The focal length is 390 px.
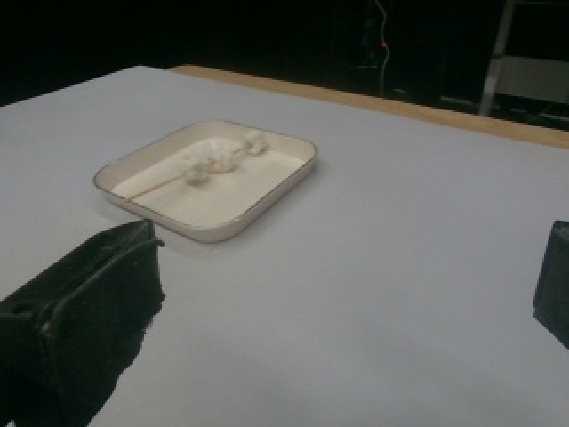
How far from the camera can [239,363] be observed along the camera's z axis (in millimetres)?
197

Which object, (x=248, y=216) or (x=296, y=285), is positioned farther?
(x=248, y=216)

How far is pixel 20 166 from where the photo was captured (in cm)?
38.8

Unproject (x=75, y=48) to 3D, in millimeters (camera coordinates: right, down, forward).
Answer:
(-556, -440, 1058)

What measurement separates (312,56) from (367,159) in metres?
1.367

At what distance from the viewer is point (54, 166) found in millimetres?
384

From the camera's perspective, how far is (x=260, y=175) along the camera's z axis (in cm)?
34.4

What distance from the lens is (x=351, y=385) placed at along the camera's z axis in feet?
0.599

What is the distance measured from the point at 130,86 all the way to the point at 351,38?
129.1 cm

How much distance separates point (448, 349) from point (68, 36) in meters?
1.189

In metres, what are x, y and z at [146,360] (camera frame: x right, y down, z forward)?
(-0.071, 0.076, 0.203)

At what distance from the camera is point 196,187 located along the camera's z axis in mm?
334

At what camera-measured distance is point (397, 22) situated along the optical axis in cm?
167.7

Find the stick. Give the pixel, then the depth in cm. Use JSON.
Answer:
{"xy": [150, 189], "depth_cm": 33.3}

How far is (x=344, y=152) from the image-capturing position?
37.4 centimetres

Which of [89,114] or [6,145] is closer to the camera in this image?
[6,145]

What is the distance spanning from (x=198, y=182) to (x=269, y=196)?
0.084 metres

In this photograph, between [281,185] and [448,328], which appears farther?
[281,185]
